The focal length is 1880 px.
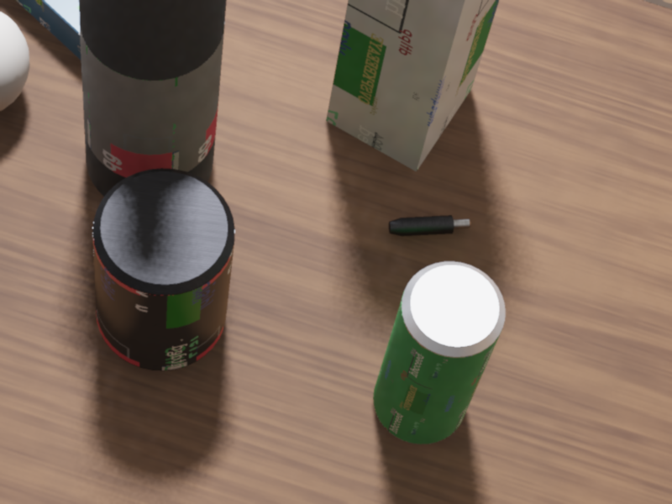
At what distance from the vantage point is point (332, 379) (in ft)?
3.512

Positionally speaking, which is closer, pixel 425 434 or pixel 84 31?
pixel 84 31

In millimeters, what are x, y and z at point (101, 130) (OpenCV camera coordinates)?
(-129, -67, 1039)

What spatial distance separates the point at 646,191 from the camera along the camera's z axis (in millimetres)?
1145

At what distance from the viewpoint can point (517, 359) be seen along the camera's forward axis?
1087 mm

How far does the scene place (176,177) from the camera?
993 mm

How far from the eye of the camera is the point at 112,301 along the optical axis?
3.276ft

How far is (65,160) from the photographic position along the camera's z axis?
3.660 ft

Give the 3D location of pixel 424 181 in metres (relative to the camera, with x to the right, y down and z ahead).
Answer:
(0.053, -0.043, 1.133)

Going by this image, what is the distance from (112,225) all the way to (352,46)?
182mm

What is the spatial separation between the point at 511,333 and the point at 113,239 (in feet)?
0.832

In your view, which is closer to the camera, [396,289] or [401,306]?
[401,306]

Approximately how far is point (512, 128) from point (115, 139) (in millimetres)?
260

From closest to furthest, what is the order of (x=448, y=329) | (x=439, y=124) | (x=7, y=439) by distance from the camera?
(x=448, y=329) → (x=7, y=439) → (x=439, y=124)

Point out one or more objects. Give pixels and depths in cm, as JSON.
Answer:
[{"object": "plug", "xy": [427, 225], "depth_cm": 110.8}]

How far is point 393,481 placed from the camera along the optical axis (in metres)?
1.047

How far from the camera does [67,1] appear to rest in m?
1.129

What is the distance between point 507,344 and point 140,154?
239 millimetres
